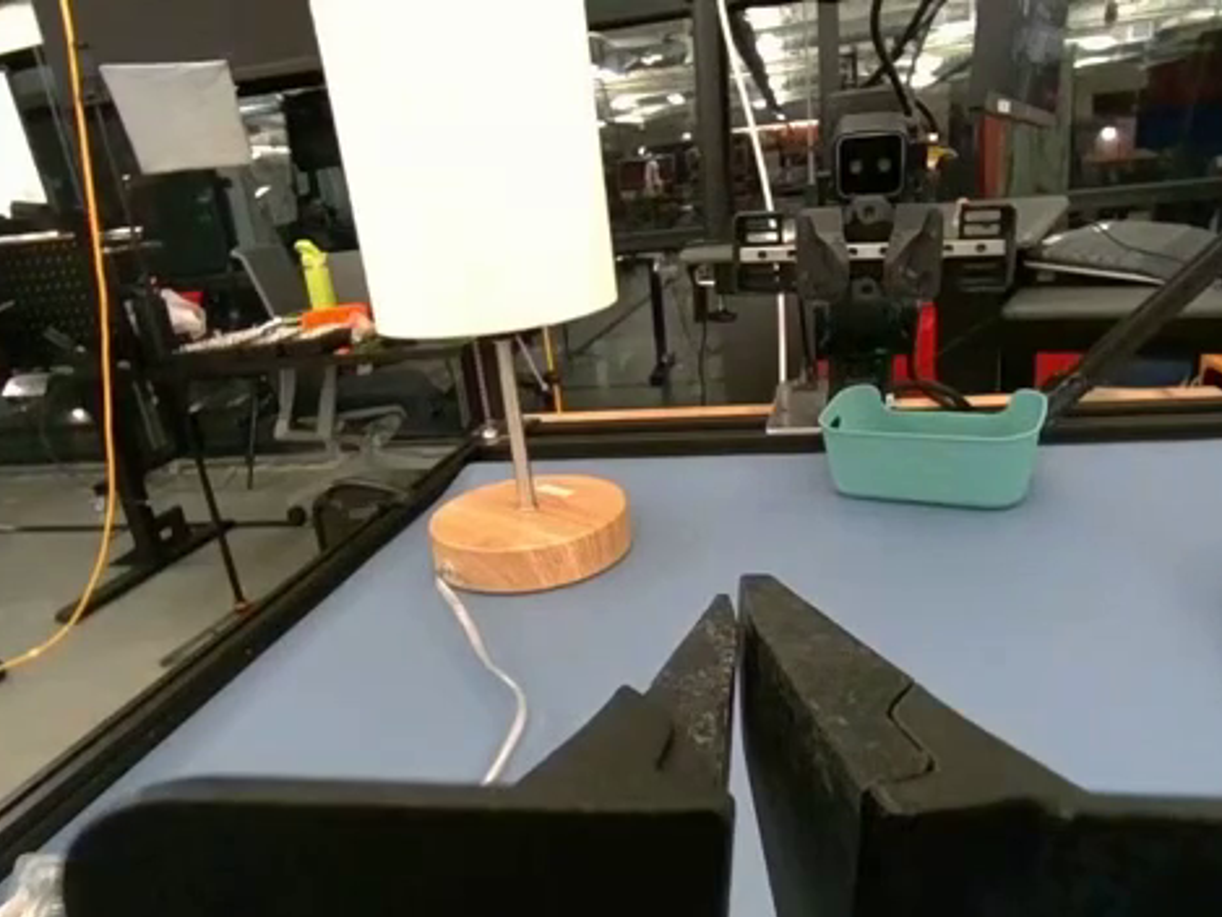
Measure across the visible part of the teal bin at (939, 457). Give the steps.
True size ≈ 14.4 cm
Edges: (826, 443), (1034, 450)
Apparent size = √((1034 − 826)² + (450 − 443)²) = 208 px
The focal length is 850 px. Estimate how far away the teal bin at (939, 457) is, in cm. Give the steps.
Distance from the camera = focal length × true size / apparent size = 850 × 14.4 / 208 = 58.8 cm
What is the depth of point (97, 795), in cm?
39.0
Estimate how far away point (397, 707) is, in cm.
43.4
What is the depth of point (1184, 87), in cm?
339.7
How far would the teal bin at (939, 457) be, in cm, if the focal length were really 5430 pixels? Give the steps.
Distance from the camera = focal length × true size / apparent size = 5430 × 14.4 / 208 = 375.9 cm
